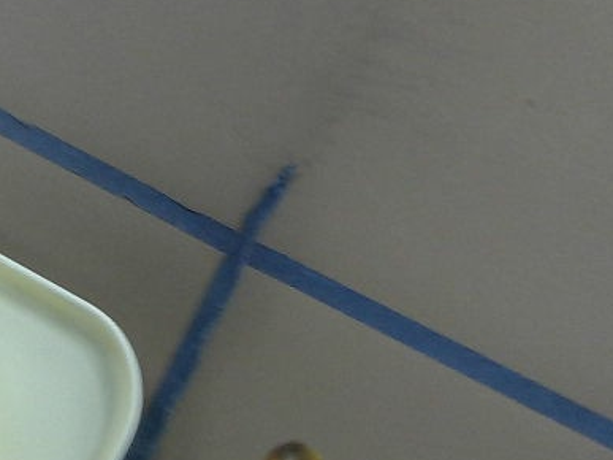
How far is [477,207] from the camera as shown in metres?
0.302

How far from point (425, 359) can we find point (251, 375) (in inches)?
2.59

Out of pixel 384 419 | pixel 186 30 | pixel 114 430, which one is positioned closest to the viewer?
pixel 114 430

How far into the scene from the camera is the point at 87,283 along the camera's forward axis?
266 millimetres

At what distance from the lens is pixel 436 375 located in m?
0.281

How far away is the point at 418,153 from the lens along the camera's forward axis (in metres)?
0.304

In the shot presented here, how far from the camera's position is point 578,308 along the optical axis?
29.8cm

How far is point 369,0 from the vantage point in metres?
0.319

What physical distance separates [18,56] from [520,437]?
24.2cm

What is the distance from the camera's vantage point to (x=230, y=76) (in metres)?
0.298

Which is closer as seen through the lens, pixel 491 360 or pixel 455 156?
pixel 491 360

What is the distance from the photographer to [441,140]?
1.007 ft

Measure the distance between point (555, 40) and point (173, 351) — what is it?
20.9cm

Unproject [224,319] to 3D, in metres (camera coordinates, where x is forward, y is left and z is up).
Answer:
(0.272, 0.031, -0.033)

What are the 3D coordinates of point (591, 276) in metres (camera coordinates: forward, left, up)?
(0.303, -0.111, -0.018)

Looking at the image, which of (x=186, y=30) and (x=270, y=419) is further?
(x=186, y=30)

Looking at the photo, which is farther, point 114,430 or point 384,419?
point 384,419

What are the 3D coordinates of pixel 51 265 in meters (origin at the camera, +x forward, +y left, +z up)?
(0.265, 0.094, -0.013)

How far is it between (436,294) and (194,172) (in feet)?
0.343

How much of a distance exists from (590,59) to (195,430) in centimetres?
22.6

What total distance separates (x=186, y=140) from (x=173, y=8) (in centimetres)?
5.8

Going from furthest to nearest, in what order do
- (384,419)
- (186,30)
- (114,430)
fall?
1. (186,30)
2. (384,419)
3. (114,430)

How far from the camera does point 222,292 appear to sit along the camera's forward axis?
0.275m
